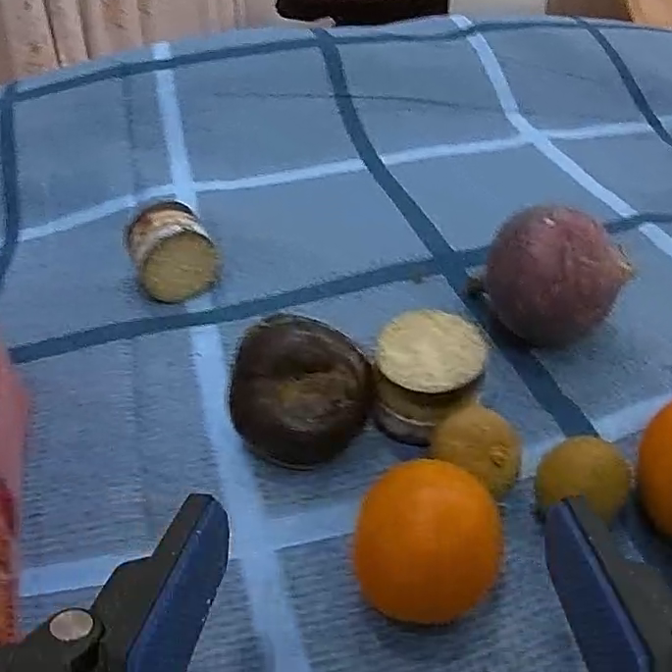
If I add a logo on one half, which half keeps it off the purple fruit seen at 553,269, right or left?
Left.

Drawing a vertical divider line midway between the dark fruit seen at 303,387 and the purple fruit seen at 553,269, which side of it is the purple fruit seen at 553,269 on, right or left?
Right.

